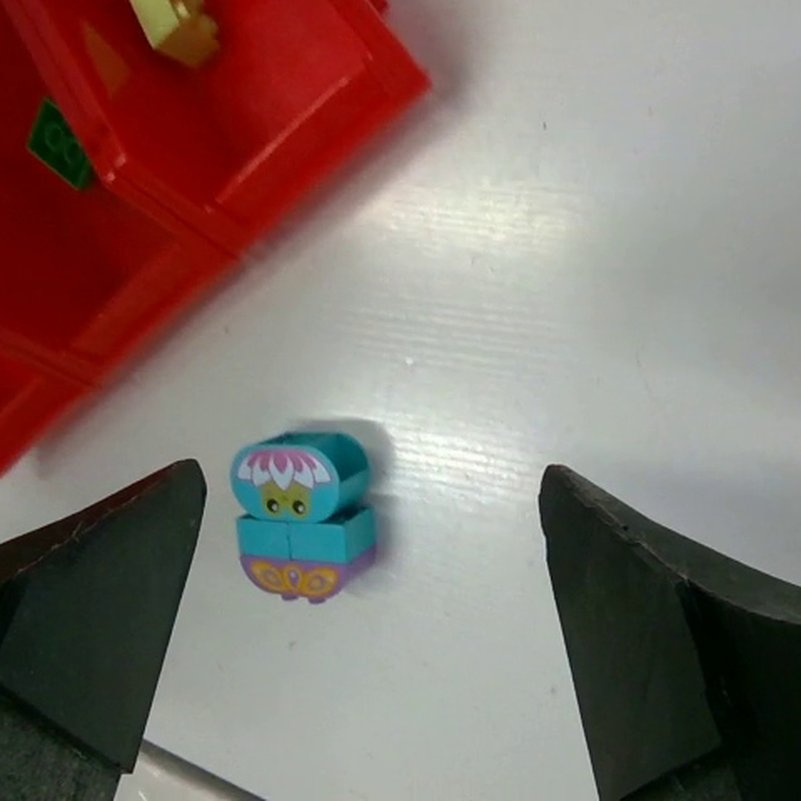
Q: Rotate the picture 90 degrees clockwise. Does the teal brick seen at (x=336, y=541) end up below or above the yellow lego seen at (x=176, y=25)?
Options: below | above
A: below
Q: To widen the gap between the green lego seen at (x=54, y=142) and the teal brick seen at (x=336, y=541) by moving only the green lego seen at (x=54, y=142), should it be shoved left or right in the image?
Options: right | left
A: left
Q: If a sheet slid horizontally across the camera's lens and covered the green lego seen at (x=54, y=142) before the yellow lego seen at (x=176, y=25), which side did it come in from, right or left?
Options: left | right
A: left
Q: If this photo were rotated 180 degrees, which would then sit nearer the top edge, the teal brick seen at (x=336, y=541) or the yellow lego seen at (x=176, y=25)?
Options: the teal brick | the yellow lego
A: the teal brick
